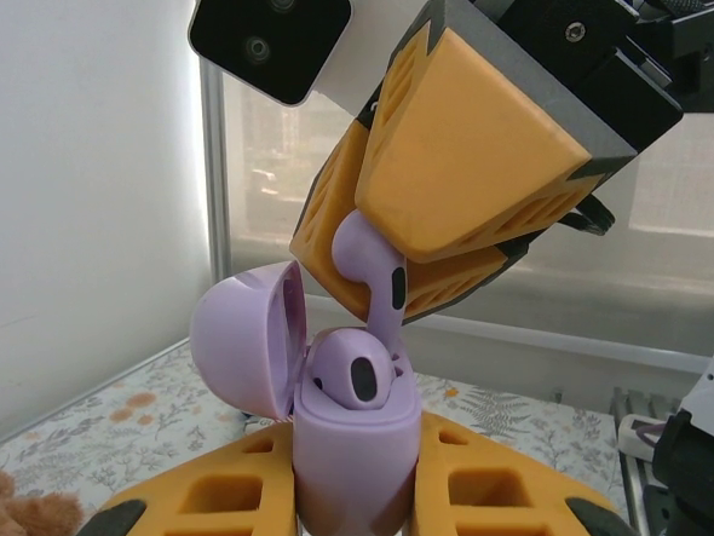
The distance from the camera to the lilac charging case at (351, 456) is 7 centimeters.
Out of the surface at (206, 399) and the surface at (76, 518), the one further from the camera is the surface at (206, 399).
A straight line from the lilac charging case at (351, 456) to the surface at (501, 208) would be 5 centimeters long.
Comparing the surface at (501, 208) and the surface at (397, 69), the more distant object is the surface at (397, 69).
